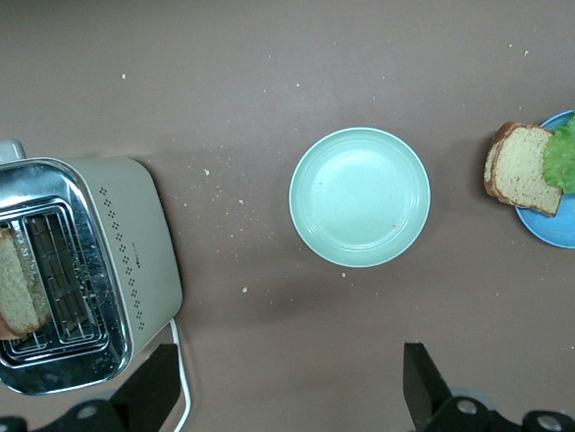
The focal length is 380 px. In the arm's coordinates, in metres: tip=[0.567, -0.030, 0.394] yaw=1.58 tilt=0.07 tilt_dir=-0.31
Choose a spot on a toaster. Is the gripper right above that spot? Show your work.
Toaster: pixel (129, 241)
Spot straight below the gripper: (316, 207)
Offset right in the picture: about -0.212 m
Offset up in the picture: about -0.014 m
Picture right, in the arm's axes = (cos(yaw), sin(yaw)) = (cos(1.58), sin(1.58)) = (-0.009, 1.000)
Picture up, in the arm's axes = (-sin(yaw), cos(yaw)) = (-1.000, -0.009)
Move = offset right * picture right + offset up * picture up = -0.212 * (-0.009, 1.000) + (-0.014) * (-1.000, -0.009) = (0.016, -0.212) m
Goal = tip + move = (0.567, -0.030) + (0.016, -0.212) = (0.583, -0.242) m
Distance to move = sqrt(0.016^2 + (-0.212)^2) = 0.213 m
Lined up (within 0.02 m)? 0.213 >= 0.02, so no
